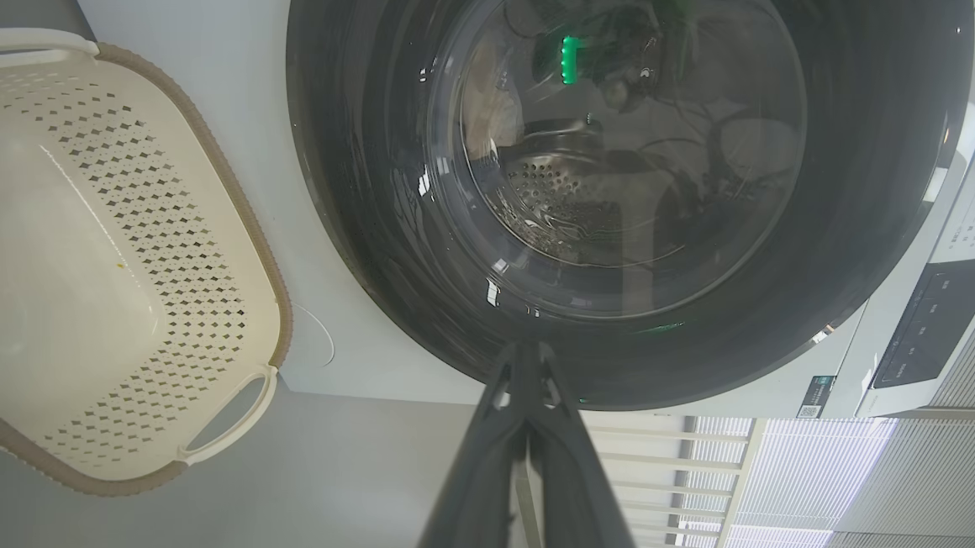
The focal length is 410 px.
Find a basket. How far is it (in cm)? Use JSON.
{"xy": [147, 315], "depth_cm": 40.3}
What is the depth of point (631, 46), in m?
0.28
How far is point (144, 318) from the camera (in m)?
0.40
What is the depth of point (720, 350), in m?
0.36
